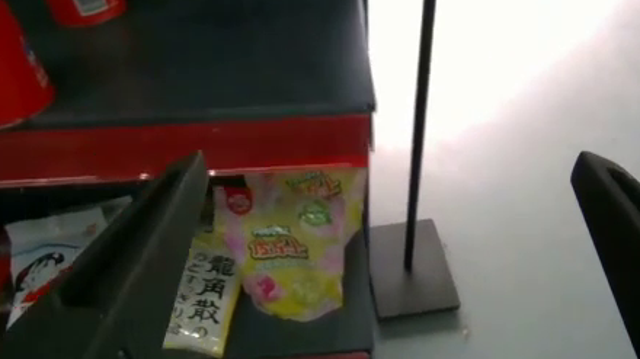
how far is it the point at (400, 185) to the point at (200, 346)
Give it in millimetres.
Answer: 1019 millimetres.
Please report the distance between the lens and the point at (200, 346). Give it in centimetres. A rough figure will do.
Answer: 65 centimetres.
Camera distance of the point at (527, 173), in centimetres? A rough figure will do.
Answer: 153 centimetres.
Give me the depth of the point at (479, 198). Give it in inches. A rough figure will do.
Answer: 58 inches.
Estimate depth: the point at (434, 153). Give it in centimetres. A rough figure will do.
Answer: 161 centimetres.
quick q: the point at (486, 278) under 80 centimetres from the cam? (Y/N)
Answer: N.
